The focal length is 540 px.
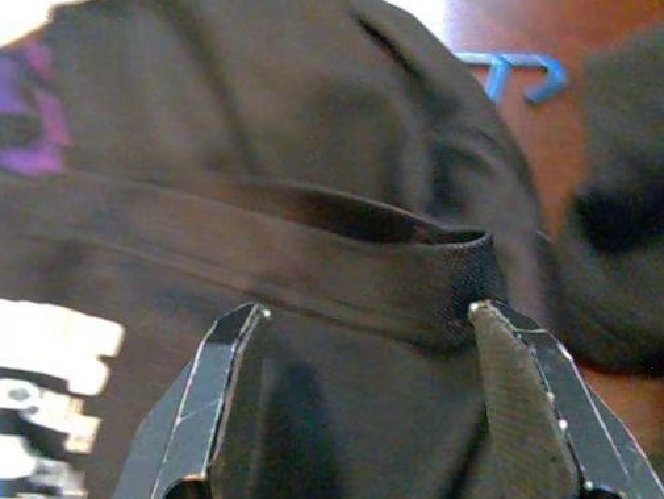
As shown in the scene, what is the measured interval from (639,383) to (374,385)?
12.1cm

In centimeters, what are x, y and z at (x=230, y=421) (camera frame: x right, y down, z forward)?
(-1.3, 2.2, 6.8)

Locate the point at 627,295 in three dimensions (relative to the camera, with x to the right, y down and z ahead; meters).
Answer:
(0.102, 0.016, 0.185)

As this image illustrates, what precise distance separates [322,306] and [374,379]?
0.020m

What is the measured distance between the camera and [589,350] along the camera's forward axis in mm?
194

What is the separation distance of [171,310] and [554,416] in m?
0.087

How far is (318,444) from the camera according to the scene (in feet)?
0.351

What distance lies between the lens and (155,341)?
0.121 metres

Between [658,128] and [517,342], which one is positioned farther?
[658,128]

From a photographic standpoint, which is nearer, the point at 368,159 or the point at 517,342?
the point at 517,342

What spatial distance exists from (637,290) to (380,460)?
125mm

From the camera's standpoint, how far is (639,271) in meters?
0.184

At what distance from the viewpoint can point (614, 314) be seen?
0.187 m

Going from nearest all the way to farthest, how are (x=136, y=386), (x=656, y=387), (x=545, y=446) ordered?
(x=545, y=446) → (x=136, y=386) → (x=656, y=387)

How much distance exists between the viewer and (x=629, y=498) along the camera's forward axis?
0.190ft

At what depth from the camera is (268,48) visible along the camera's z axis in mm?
140

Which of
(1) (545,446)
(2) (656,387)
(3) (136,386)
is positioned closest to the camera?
(1) (545,446)

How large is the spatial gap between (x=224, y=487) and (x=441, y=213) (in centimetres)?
8.6

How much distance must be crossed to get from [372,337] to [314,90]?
6.4cm

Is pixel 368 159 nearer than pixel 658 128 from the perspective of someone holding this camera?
Yes

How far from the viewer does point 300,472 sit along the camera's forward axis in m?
0.104

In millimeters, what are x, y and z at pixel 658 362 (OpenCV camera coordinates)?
(111, 38, 182)

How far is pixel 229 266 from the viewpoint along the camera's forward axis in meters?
0.127
